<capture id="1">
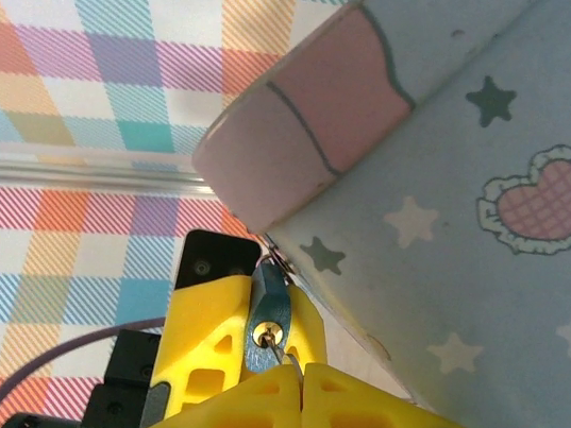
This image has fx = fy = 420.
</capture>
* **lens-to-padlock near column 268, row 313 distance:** 11.1 cm.
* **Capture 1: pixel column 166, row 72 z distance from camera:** 61.9 cm.
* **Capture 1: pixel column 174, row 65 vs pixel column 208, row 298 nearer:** Pixel column 208, row 298.
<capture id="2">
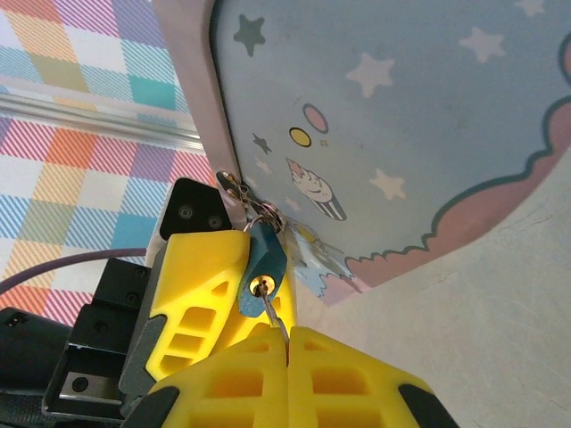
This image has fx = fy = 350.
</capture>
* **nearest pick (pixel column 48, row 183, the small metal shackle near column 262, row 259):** The small metal shackle near column 262, row 259.
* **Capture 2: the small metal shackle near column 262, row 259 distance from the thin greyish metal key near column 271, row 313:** 1.8 cm.
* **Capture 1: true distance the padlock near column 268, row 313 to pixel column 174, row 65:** 57.0 cm.
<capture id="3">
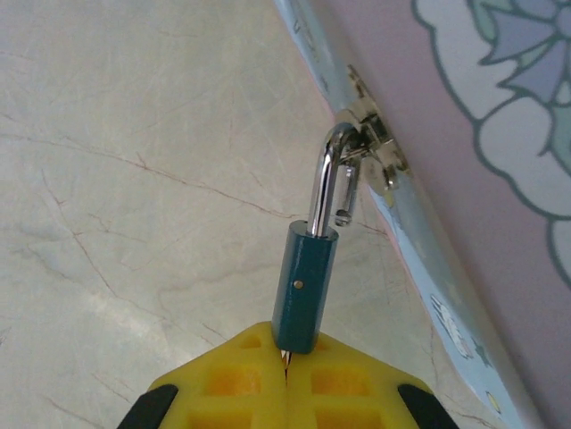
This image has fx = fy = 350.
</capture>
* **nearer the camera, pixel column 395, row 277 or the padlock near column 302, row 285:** The padlock near column 302, row 285.
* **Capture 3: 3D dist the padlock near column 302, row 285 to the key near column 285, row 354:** 1.6 cm.
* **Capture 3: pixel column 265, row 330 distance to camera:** 8.8 cm.
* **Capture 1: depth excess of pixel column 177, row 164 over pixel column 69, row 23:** 29.1 cm.
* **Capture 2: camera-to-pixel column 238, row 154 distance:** 11.2 cm.
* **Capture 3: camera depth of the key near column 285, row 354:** 7.6 cm.
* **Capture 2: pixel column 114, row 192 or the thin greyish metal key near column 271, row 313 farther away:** Pixel column 114, row 192.
